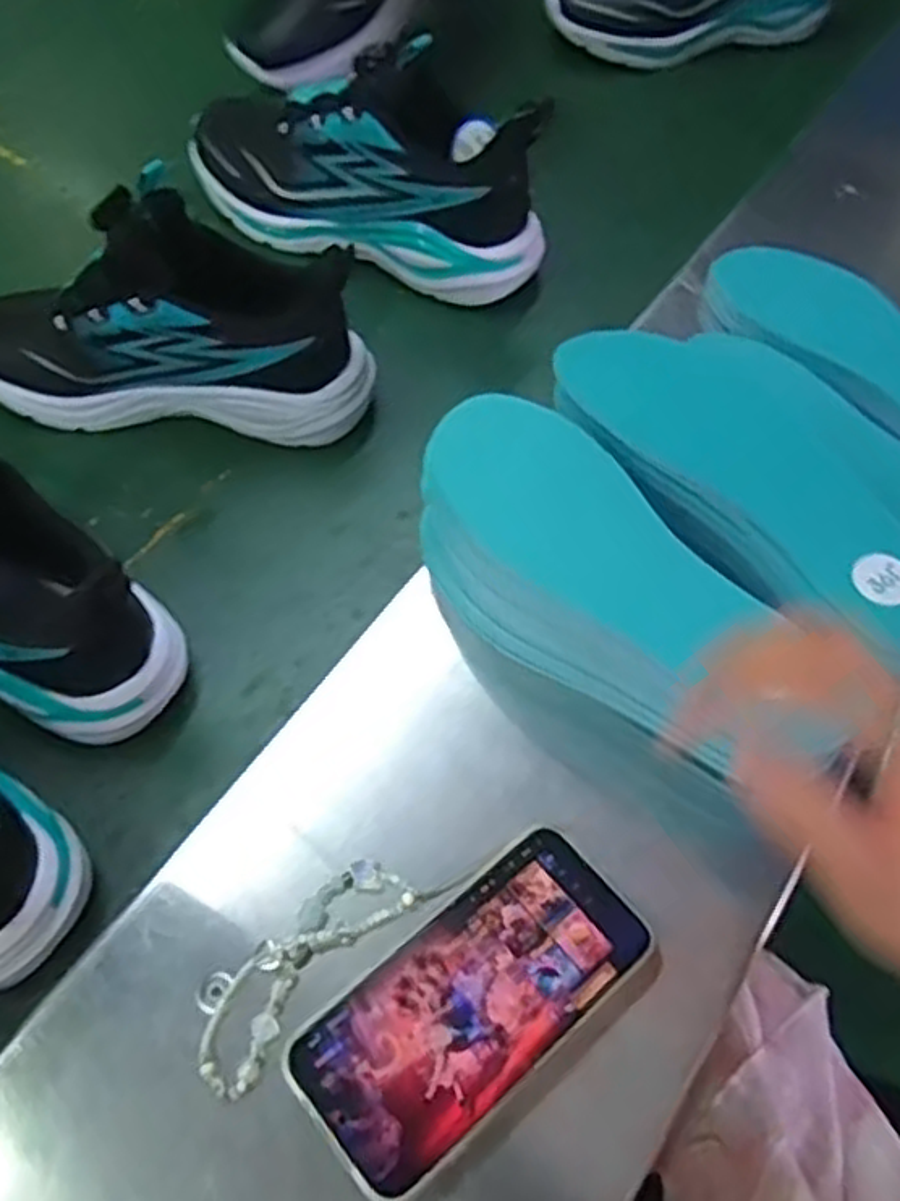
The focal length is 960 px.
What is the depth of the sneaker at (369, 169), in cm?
64.2
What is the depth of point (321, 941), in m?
0.413
